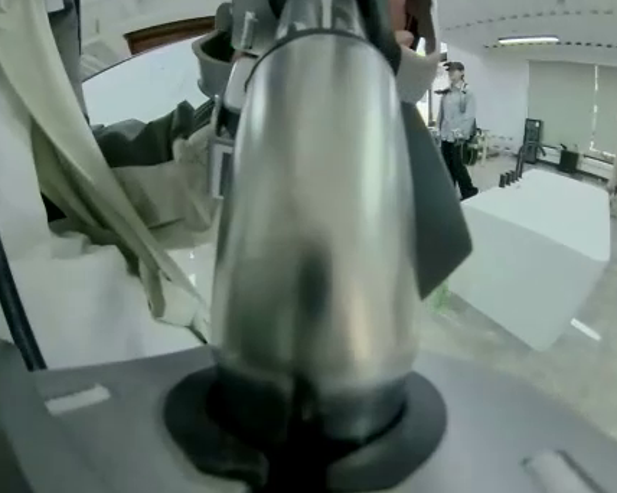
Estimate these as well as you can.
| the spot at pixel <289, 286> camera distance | 0.057 meters |
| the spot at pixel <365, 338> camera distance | 0.057 meters |
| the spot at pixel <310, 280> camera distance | 0.056 meters |
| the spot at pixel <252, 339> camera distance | 0.061 meters |
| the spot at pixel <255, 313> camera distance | 0.060 meters |
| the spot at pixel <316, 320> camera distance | 0.057 meters |
